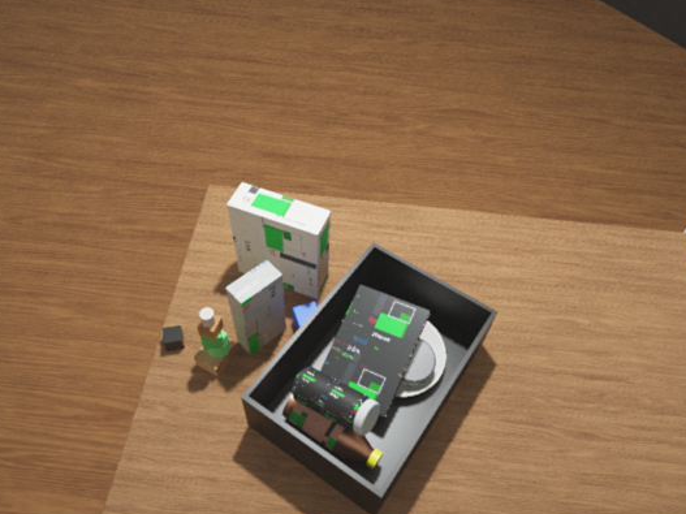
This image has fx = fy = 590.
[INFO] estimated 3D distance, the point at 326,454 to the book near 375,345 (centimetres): 22.7
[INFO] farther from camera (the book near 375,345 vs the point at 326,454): book near 375,345
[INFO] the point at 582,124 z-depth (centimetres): 245.5
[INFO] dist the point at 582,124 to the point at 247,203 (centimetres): 187.9
